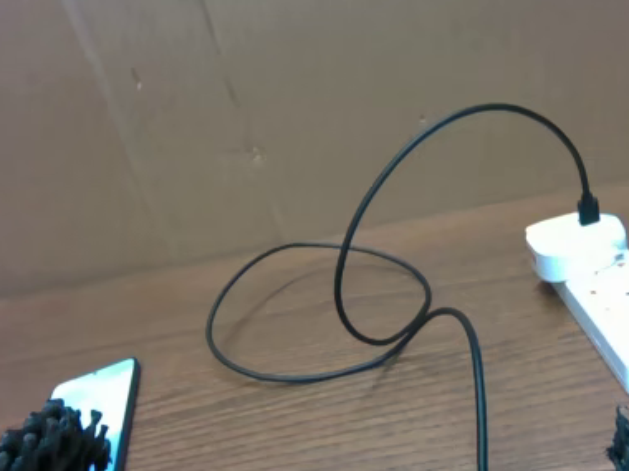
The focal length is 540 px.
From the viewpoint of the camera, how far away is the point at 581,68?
53.3 centimetres

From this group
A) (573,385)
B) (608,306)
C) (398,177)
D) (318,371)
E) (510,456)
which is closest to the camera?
(510,456)

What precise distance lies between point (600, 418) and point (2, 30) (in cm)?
67.3

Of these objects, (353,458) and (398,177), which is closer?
(353,458)

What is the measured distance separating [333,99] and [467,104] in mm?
145

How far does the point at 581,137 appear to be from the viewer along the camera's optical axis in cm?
56.3

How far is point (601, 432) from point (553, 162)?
36.5cm

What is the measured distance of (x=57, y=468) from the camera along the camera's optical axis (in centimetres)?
8.4

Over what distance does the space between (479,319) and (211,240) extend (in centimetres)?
37.9

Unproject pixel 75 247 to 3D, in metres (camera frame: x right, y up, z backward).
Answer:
(-0.304, -0.015, -0.719)

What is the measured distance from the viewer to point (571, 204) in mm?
548

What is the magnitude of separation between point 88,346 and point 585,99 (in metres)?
0.576

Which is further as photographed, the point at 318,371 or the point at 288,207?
the point at 288,207

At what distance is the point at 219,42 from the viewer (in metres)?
0.580

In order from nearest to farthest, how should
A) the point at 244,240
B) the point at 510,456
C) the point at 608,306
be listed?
1. the point at 510,456
2. the point at 608,306
3. the point at 244,240

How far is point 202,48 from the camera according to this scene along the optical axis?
1.919ft

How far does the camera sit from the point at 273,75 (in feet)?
1.921

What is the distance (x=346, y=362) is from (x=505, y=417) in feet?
0.442

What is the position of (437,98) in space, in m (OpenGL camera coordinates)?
(0.134, 0.148, -0.569)

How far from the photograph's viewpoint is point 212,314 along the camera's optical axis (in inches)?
20.52

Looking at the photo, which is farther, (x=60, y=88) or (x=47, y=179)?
(x=47, y=179)

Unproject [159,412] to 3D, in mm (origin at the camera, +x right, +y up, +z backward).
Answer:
(-119, -138, -427)

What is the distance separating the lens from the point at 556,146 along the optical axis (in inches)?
22.45
